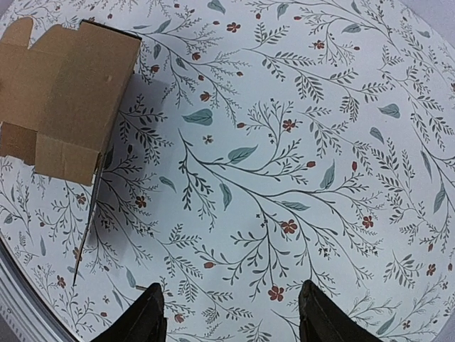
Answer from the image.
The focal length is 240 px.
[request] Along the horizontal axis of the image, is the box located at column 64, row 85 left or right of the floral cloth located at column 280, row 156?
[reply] Left.
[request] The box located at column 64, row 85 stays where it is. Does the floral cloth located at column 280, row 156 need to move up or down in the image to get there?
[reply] Up.
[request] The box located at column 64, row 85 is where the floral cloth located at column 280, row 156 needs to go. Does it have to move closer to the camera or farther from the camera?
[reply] Closer.
